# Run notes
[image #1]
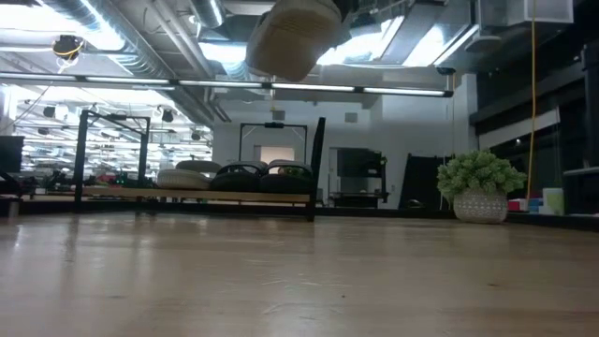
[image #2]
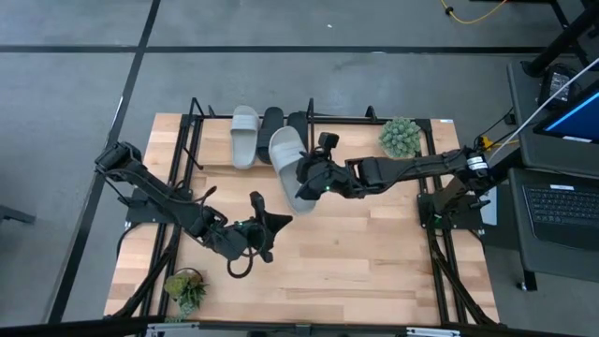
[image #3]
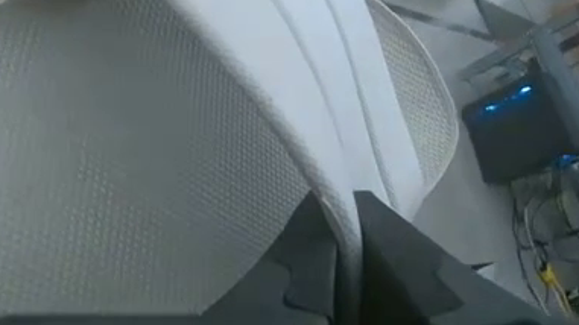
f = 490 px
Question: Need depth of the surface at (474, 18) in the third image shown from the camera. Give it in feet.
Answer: approx. 12.0 ft

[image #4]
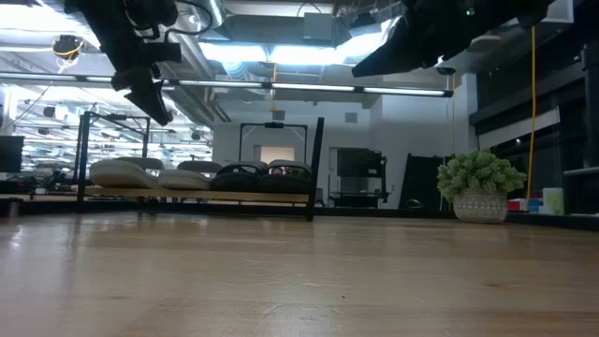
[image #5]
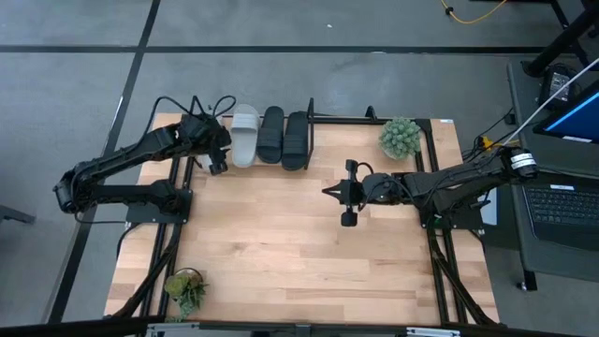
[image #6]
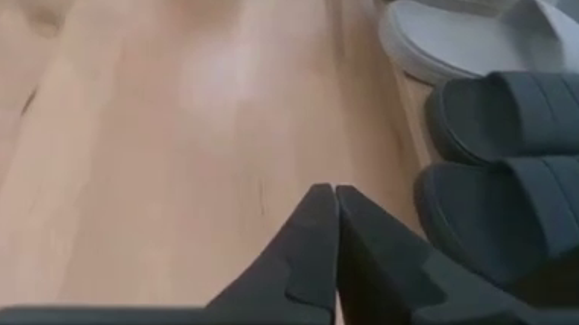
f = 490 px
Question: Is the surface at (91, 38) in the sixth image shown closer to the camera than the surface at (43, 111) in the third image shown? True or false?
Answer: false

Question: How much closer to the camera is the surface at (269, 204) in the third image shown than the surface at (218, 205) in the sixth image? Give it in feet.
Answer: 0.6 ft

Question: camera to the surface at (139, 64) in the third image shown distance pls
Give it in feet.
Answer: approx. 0.4 ft

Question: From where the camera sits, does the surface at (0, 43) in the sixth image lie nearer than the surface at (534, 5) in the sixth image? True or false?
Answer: true

